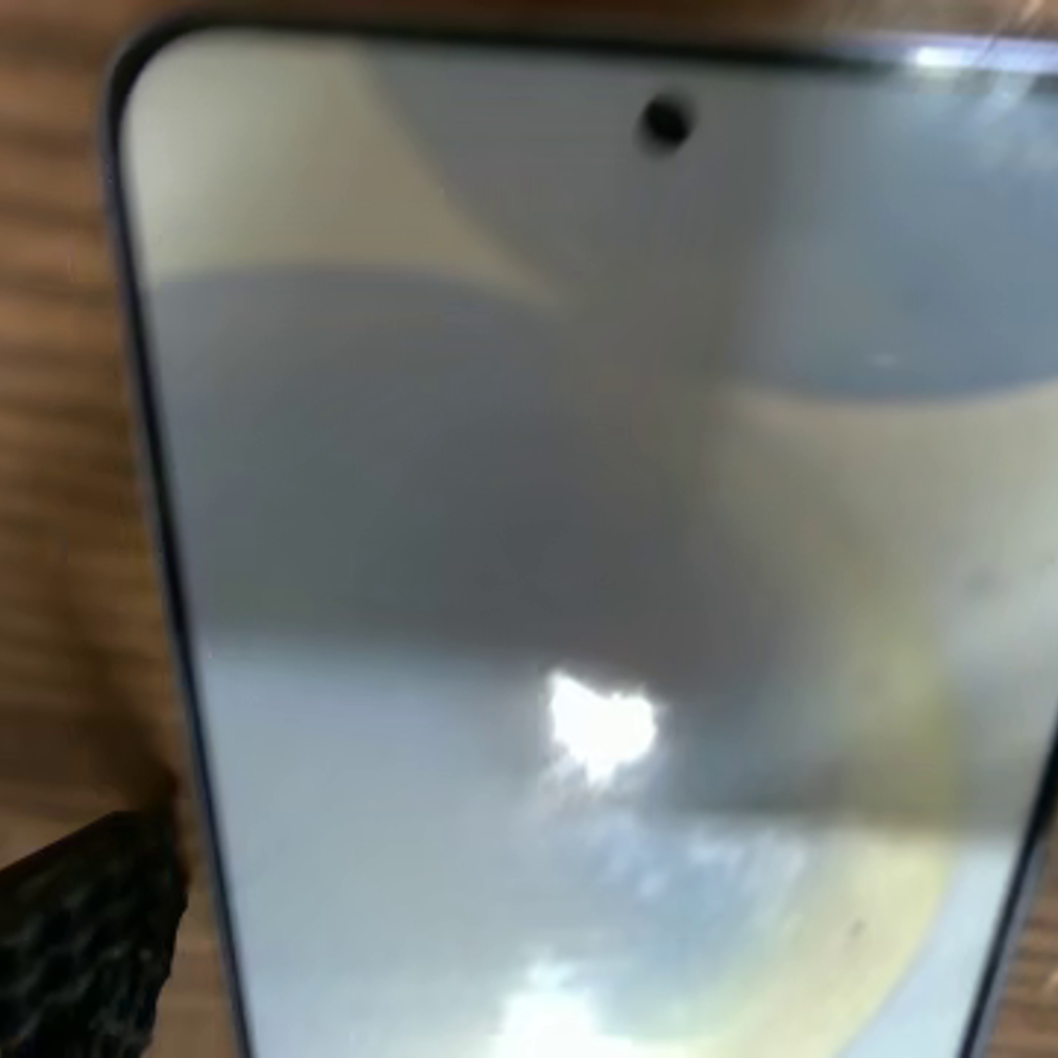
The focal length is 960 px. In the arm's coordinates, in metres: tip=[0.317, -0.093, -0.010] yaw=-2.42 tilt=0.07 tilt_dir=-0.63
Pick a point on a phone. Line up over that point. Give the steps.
Phone: at (662, 342)
Going straight down, the gripper lands at: (625, 856)
Offset right in the image ≈ 0.002 m
Offset up in the image ≈ 0.053 m
Image right, in the arm's axes = (cos(yaw), sin(yaw)) = (cos(-2.42), sin(-2.42)) = (-0.751, -0.661)
Image up, in the arm's axes = (-sin(yaw), cos(yaw)) = (0.661, -0.751)
Move = offset right · image right + offset up · image up = 0.002 · (-0.751, -0.661) + 0.053 · (0.661, -0.751) = (0.034, -0.041) m
Goal = tip + move = (0.317, -0.093) + (0.034, -0.041) = (0.351, -0.134) m
Length of the move = √(0.034² + (-0.041)²) = 0.053 m
Lined up already (within 0.02 m)? 0.053 ≥ 0.02, so no
